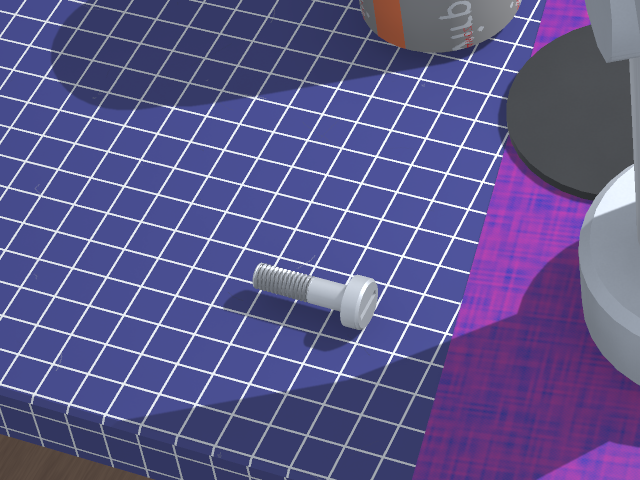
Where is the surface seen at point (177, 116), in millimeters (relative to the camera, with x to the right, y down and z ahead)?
(-55, -48, 1031)

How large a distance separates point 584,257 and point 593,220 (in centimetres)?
1.5

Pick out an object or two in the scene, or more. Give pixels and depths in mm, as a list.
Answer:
- bolt [322, 292]: 945 mm

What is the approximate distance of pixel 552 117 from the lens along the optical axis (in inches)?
39.41

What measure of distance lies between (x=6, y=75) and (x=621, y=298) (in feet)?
0.953

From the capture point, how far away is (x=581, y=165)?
3.225 feet

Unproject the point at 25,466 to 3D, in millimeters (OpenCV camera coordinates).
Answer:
(-198, 152, 1785)

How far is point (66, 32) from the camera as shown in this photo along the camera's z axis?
1071mm

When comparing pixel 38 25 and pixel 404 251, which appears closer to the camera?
pixel 404 251

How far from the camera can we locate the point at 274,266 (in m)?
0.958

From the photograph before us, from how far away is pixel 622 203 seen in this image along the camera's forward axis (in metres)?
0.927

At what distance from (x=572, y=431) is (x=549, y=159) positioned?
0.407 feet

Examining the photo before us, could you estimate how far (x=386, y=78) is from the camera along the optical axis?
1032 mm

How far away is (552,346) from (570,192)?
7.2cm

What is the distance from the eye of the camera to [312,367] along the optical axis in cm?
94.0

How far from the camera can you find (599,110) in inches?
39.39

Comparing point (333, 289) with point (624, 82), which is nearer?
point (333, 289)

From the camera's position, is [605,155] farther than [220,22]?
No
